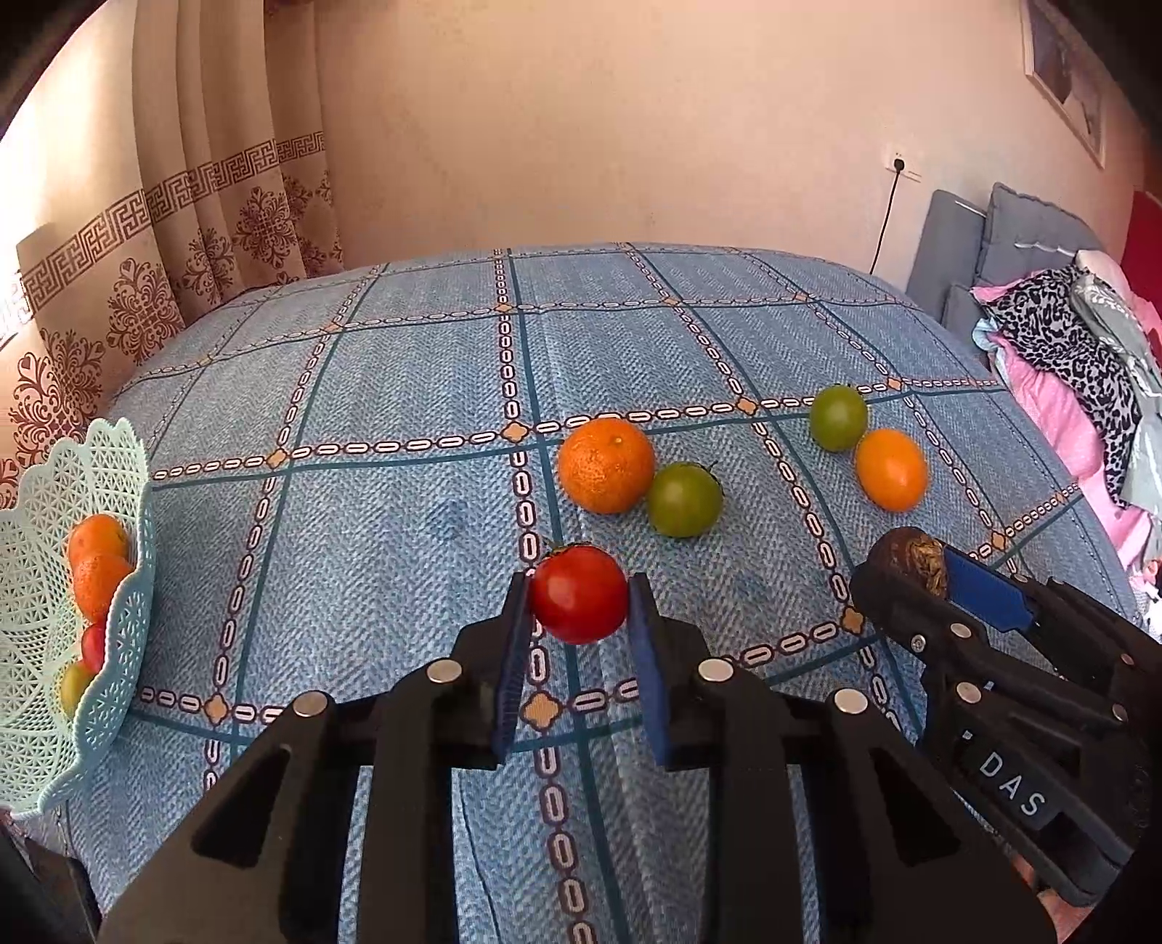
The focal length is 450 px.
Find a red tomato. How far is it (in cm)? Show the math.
Location: (579, 588)
Opposite edges: (579, 544), (579, 643)
Apparent size = 643 - 544 = 99 px
Real size ≈ 2.6 cm
Distance from the camera = focal length * real size / apparent size = 450 * 2.6 / 99 = 11.8 cm
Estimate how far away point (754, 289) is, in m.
0.35
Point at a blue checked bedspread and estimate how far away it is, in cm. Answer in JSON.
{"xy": [353, 441], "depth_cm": 20.5}
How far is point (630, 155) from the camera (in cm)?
81.8
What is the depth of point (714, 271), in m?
0.37
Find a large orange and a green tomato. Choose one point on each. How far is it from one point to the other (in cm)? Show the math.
Large orange: pixel (607, 457), depth ≈ 16.8 cm
Green tomato: pixel (683, 499), depth ≈ 16.5 cm
Gap across the image ≈ 3.3 cm
Depth gap = 16.8 - 16.5 = 0.3 cm
Distance = sqrt(gap across the image^2 + depth gap^2) = sqrt(3.3^2 + 0.3^2) = 3.3 cm
